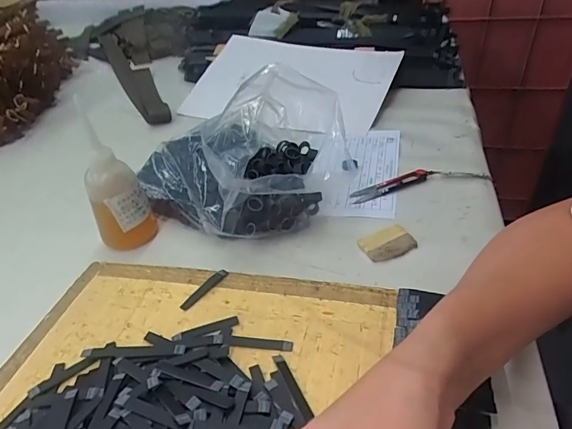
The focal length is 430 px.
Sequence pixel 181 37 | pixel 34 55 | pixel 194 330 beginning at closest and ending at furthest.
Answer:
pixel 194 330, pixel 34 55, pixel 181 37

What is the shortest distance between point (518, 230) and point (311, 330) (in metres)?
0.191

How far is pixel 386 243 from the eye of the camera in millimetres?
469

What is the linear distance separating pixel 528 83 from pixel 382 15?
0.718 meters

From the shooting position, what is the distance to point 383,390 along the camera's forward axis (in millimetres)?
230

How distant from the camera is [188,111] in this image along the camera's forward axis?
3.147 ft

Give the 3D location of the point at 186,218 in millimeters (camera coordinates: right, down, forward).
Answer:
(-122, 4, 528)

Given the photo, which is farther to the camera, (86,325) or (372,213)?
(372,213)

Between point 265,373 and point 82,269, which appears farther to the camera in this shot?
point 82,269

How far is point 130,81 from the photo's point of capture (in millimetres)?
985

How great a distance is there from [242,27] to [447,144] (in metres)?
0.591

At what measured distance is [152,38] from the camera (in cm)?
111.8

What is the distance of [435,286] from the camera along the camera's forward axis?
416 mm

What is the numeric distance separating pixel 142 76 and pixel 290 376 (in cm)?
86.0

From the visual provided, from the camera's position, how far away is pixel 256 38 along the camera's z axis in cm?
92.6

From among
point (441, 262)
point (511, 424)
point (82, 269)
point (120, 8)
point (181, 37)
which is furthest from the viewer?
point (120, 8)

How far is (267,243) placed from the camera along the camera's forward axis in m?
0.484

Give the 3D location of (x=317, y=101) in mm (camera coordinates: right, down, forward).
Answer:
(37, -131, 501)

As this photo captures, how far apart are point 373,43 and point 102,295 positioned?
0.701 metres

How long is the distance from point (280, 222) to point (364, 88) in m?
0.419

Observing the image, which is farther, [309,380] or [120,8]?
[120,8]

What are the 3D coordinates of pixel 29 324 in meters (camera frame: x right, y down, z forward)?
(-0.255, 0.109, 0.430)

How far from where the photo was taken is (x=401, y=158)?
61.4cm
